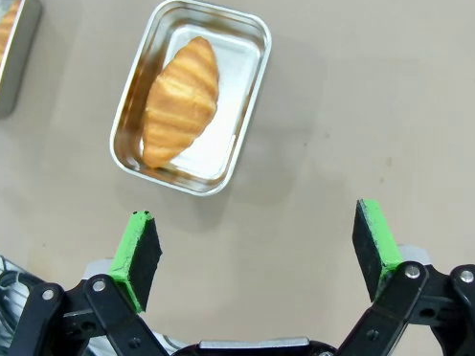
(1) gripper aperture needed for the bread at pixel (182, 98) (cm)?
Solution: 6.9 cm
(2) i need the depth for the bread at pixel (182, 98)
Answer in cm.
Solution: 33.6 cm
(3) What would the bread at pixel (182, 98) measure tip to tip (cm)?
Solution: 12.6 cm
